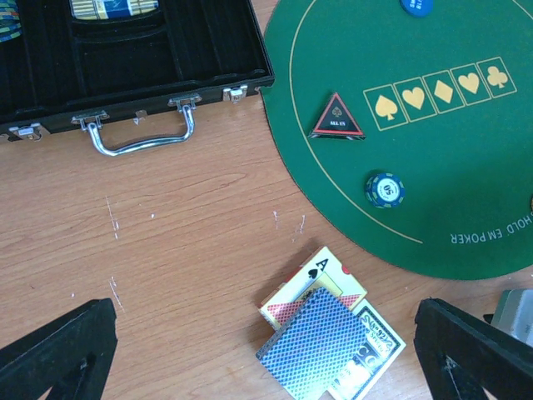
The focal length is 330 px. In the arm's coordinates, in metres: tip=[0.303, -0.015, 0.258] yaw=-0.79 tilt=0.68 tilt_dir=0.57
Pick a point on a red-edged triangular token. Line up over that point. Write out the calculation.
Red-edged triangular token: at (337, 117)
Where the gripper would land: (225, 289)
Gap right in the image ≈ 0.124 m
Gap up in the image ≈ 0.195 m
Image right, in the arm's axes = (cos(yaw), sin(yaw)) = (cos(-0.79), sin(-0.79)) = (0.704, -0.710)
Image up, in the arm's axes = (-sin(yaw), cos(yaw)) = (0.710, 0.704)
Move = gap right × image right + gap up × image up = 0.124 × (0.704, -0.710) + 0.195 × (0.710, 0.704) = (0.226, 0.049) m
Goal = tip + move = (0.303, -0.015) + (0.226, 0.049) = (0.529, 0.034) m
Distance to move = √(0.226² + 0.049²) = 0.231 m
Lined up to begin with (within 0.02 m)? 0.231 ≥ 0.02, so no
